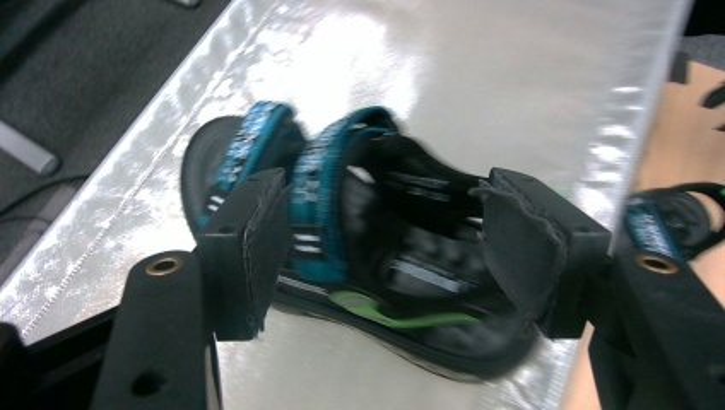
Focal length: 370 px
Q1. Find the depth of the surface at 108,19. Answer in a sentence.
A1. The camera sees the surface at 108,19 at a depth of 145.9 cm.

Q2. Find the depth of the surface at 573,269. Answer in a sentence.
A2. The camera sees the surface at 573,269 at a depth of 7.5 cm.

Q3. Find the depth of the surface at 55,147. Answer in a sentence.
A3. The camera sees the surface at 55,147 at a depth of 127.1 cm.

Q4. Find the depth of the surface at 313,81. Answer in a sentence.
A4. The camera sees the surface at 313,81 at a depth of 23.5 cm.

Q5. Find the depth of the surface at 459,40. Answer in a sentence.
A5. The camera sees the surface at 459,40 at a depth of 23.9 cm.

Q6. Find the depth of the surface at 563,229. Answer in a sentence.
A6. The camera sees the surface at 563,229 at a depth of 7.7 cm.

Q7. I'd like the distance from the camera to the surface at 58,163. Answer in a sentence.
A7. The image puts the surface at 58,163 at a depth of 124.2 cm.

Q8. how far apart the surface at 55,147 and the surface at 58,163
Answer in a sentence.
A8. From the surface at 55,147 to the surface at 58,163 it is 7.3 cm.

